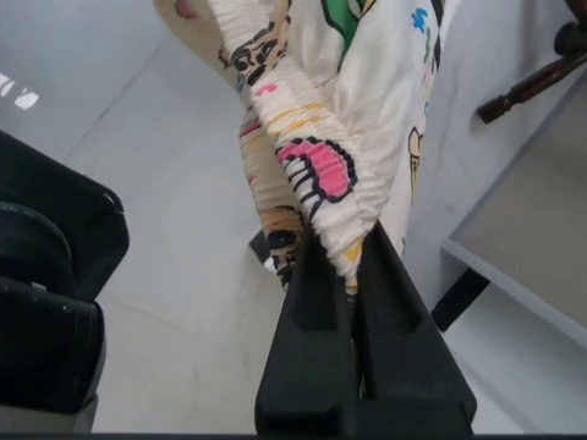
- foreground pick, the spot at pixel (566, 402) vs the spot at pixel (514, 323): The spot at pixel (566, 402)
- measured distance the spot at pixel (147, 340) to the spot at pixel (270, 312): 315 mm
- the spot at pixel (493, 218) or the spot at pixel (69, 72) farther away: The spot at pixel (493, 218)
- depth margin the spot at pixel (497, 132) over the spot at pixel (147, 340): 213 mm
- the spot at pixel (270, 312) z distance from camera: 1070 mm
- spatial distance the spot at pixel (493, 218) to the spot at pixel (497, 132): 265 mm
